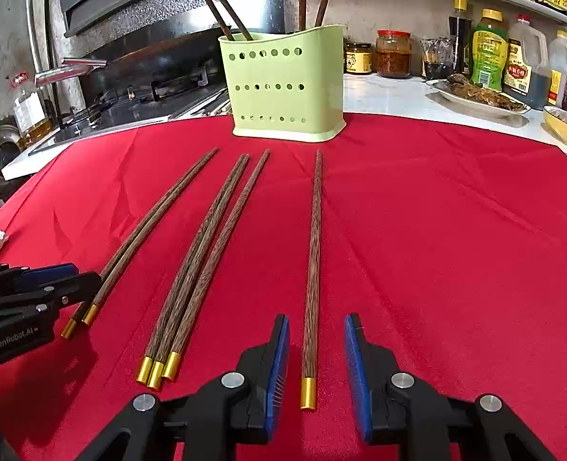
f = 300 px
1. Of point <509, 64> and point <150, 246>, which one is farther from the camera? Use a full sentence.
Checking point <150, 246> against point <509, 64>, the farther from the camera turns out to be point <509, 64>.
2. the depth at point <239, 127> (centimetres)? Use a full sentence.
Point <239, 127> lies at roughly 37.3cm from the camera.
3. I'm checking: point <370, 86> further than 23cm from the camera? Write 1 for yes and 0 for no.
1
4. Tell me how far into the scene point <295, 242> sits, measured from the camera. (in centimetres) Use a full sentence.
Judging by eye, point <295, 242> is 20.4cm from the camera.
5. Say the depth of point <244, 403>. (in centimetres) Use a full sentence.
The depth at point <244, 403> is 6.7cm.
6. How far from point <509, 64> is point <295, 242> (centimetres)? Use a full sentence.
A string stretched from point <295, 242> to point <509, 64> would measure 79.6cm.
